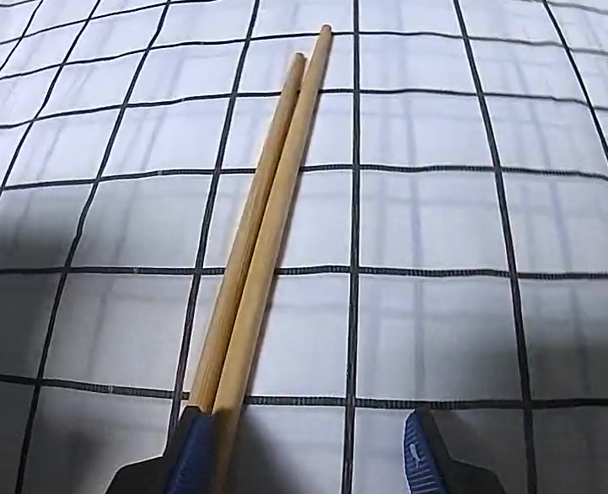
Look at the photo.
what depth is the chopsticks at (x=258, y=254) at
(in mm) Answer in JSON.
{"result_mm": 151}
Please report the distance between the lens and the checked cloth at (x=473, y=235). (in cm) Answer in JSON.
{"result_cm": 15.1}
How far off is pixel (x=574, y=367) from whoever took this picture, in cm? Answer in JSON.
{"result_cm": 12.6}
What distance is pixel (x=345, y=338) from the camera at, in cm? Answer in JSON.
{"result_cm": 13.8}
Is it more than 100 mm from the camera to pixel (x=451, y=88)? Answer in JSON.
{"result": true}
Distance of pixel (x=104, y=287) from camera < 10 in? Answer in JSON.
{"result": true}
